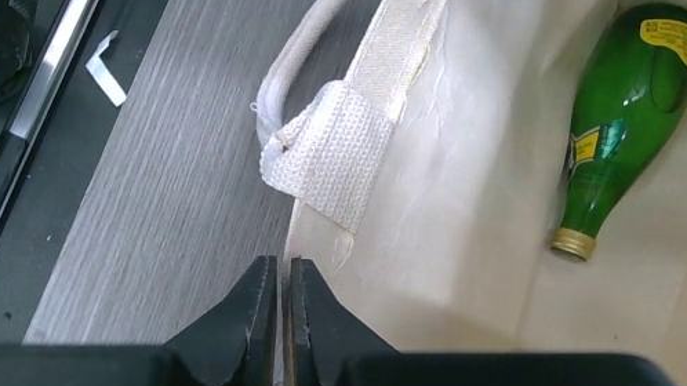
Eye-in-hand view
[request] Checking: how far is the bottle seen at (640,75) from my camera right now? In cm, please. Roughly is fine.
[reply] The camera is 37cm from the bottle seen at (640,75).
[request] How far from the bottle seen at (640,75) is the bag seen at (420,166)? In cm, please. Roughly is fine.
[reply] 26cm or so.
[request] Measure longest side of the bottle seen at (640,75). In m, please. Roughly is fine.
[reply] Approximately 0.19m.
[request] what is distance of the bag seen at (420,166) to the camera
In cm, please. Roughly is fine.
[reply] I'd estimate 21cm.
